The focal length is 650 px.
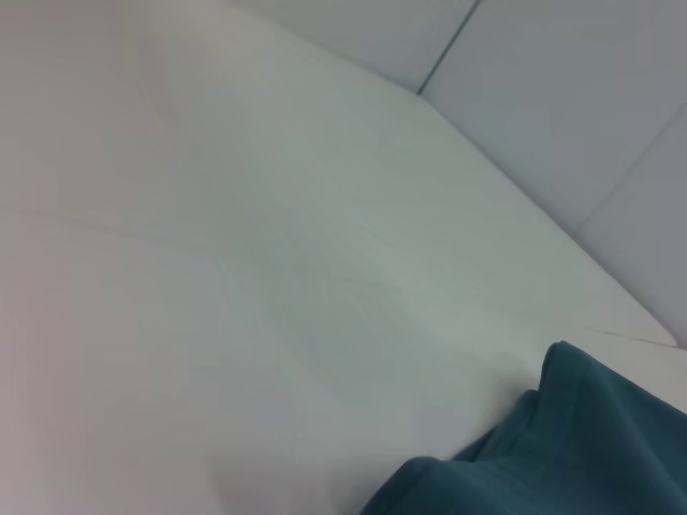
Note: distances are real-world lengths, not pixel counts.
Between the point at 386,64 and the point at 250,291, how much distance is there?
2.658ft

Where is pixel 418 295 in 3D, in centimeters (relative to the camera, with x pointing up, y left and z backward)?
(-2.3, -5.6, -44.6)

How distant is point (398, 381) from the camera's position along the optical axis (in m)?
0.342

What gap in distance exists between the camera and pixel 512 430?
1.135 feet

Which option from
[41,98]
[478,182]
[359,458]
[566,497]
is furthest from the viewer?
[478,182]

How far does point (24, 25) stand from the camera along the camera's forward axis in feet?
1.490

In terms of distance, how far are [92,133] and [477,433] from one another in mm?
272

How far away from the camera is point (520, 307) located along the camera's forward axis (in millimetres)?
544

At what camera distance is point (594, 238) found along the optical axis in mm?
873

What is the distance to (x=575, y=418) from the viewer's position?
1.200 ft

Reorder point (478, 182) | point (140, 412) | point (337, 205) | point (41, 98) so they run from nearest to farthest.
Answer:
point (140, 412) < point (41, 98) < point (337, 205) < point (478, 182)

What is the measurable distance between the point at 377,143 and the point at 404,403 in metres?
0.442

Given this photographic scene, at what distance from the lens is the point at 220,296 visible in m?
0.316

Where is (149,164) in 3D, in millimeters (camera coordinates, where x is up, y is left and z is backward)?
(57, 110, -386)

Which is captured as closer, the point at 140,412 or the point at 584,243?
the point at 140,412

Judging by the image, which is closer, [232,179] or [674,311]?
[232,179]

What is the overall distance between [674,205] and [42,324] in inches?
30.23

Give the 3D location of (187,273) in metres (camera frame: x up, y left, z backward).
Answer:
(-0.005, 0.072, -0.317)

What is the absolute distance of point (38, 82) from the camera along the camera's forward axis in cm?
39.5

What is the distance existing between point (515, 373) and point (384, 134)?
413 millimetres

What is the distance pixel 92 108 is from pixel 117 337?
20.6cm

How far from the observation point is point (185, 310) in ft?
0.957

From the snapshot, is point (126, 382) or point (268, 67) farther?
point (268, 67)
